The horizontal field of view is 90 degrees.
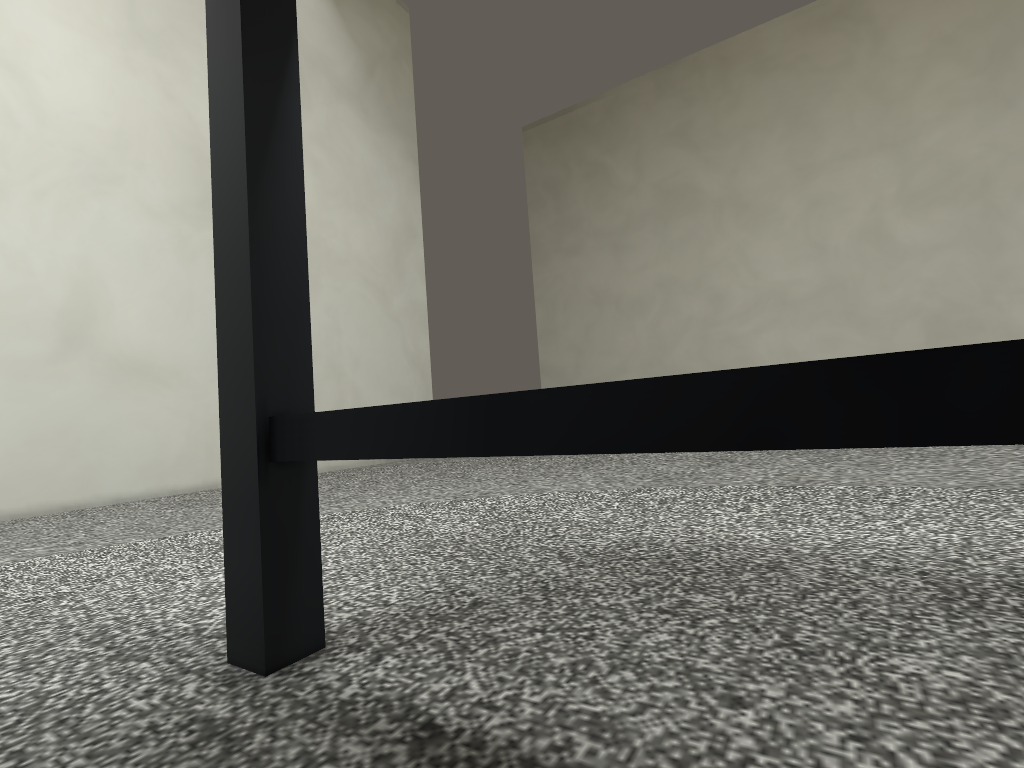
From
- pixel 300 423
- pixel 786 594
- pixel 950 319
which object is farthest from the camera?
pixel 950 319

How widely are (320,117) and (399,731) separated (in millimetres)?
3040

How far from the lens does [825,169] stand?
11.729 ft

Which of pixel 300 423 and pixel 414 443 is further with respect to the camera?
pixel 300 423

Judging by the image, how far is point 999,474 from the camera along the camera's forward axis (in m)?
1.14

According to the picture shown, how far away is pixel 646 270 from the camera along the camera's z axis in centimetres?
425.1

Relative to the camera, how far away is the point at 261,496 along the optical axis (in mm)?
443

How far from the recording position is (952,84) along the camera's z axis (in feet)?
10.54

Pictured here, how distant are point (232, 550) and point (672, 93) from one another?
4.74 meters

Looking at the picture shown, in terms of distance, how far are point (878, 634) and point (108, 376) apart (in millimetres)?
2237

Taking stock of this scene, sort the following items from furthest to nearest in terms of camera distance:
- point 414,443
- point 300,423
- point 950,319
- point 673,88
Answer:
point 673,88 → point 950,319 → point 300,423 → point 414,443

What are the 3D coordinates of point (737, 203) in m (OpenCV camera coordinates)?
(1.718, -1.375, 3.880)

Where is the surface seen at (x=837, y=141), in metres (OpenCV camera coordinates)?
(2.262, -1.685, 3.539)

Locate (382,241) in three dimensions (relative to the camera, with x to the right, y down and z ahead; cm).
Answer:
(-76.5, -84.2, 301.0)

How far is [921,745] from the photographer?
29.2 centimetres

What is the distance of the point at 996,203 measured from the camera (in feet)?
10.15

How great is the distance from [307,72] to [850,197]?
350.9 centimetres

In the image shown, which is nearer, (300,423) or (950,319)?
(300,423)

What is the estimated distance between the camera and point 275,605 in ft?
1.46

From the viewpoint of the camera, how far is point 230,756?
32.7cm

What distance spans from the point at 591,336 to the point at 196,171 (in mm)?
3154

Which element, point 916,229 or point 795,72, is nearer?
point 916,229

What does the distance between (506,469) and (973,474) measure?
1384 mm
